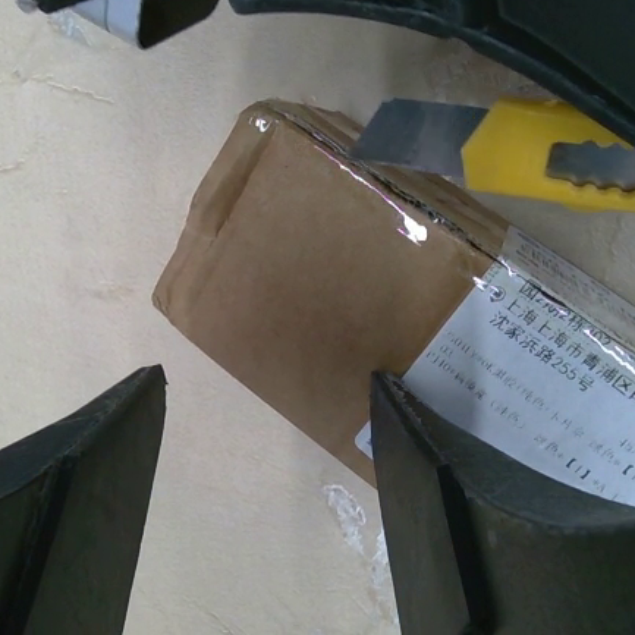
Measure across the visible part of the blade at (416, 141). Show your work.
Physical size ≈ 1.7 cm
Endpoints: (410, 168), (426, 102)
Size in pixels = √((426 − 410)² + (168 − 102)²) = 68 px
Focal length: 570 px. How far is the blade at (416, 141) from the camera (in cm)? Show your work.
Depth = focal length × physical size ÷ size in pixels = 570 × 1.7 ÷ 68 = 14.2 cm
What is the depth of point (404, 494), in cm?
10.4
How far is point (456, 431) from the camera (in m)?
0.10
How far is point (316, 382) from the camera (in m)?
0.16
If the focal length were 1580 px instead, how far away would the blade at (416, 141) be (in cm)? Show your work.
Depth = focal length × physical size ÷ size in pixels = 1580 × 1.7 ÷ 68 = 39.5 cm
